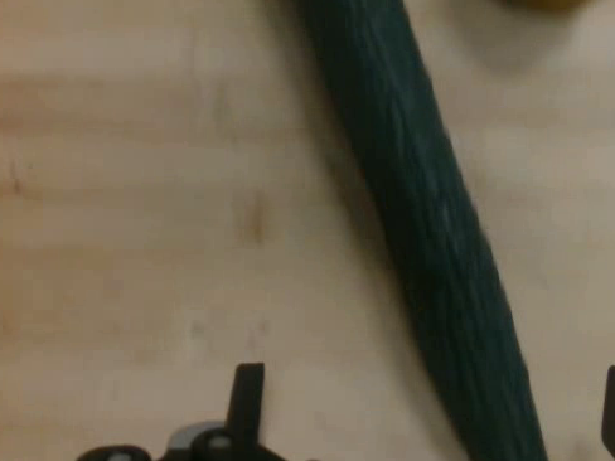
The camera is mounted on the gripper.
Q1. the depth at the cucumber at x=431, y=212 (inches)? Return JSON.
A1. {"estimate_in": 10.5}

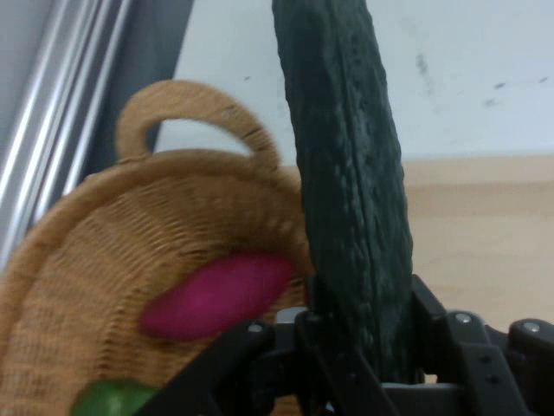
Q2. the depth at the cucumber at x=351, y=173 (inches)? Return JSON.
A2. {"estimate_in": 5.6}

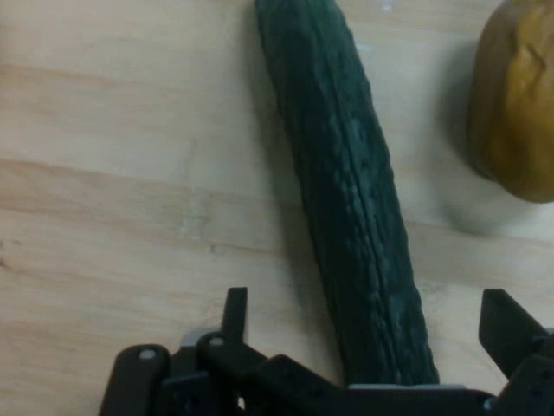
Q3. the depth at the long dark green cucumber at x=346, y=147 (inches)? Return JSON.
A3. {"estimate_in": 7.7}

